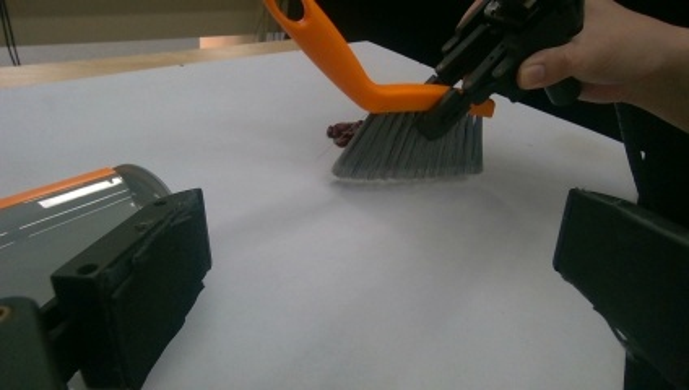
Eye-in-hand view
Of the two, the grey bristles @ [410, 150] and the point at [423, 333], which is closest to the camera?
point at [423, 333]

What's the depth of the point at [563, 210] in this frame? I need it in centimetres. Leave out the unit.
33.1

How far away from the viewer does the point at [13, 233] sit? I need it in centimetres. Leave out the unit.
19.0

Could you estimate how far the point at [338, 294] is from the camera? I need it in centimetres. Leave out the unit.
20.6

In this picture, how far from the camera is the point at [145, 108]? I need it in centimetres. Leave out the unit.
33.3

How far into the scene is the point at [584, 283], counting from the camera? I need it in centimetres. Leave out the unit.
8.2

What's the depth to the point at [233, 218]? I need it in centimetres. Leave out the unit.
23.8

